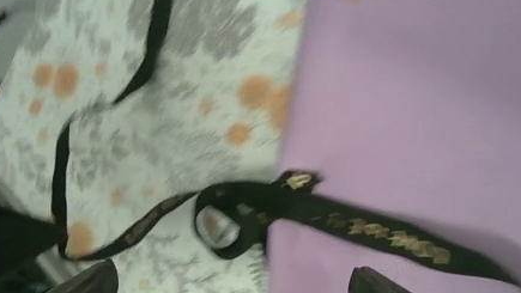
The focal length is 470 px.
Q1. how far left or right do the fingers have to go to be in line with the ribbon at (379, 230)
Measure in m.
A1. Right: 0.095m.

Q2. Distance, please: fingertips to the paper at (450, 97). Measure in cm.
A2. Approximately 22.1cm.

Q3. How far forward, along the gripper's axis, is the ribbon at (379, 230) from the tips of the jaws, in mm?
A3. Approximately 112mm.

